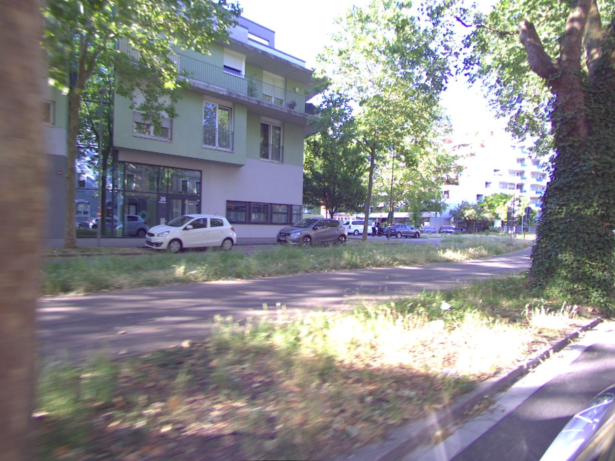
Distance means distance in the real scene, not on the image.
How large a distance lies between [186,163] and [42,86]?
2039 centimetres

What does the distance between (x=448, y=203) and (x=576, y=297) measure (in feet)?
230

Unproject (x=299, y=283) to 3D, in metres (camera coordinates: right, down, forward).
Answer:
(-0.17, 0.98, 7.33)

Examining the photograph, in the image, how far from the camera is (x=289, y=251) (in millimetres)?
10541

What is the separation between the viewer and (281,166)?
25.9 m

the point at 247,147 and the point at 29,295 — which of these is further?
the point at 247,147

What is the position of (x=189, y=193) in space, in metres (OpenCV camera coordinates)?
(-7.43, -2.26, 23.53)

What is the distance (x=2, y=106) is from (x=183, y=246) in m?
13.9

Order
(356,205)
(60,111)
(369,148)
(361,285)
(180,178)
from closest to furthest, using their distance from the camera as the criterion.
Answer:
(60,111), (361,285), (180,178), (369,148), (356,205)

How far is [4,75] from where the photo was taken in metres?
1.47

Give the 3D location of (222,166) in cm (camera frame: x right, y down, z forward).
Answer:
(-517, -373, 2266)

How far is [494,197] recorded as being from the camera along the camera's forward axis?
81.8m

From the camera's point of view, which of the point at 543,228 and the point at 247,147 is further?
the point at 247,147

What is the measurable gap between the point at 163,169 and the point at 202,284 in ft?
59.2

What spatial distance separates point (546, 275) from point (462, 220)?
78.9 meters

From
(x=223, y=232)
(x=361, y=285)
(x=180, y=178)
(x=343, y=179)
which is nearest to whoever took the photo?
(x=361, y=285)

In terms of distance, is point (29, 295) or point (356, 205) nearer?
point (29, 295)

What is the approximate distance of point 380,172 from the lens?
5165 centimetres

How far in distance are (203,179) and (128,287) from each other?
16457 mm

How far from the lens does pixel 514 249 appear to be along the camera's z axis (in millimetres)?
21590

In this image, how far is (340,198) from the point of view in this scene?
31672 millimetres

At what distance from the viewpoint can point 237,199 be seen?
23.5 metres

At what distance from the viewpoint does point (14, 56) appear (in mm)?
1506
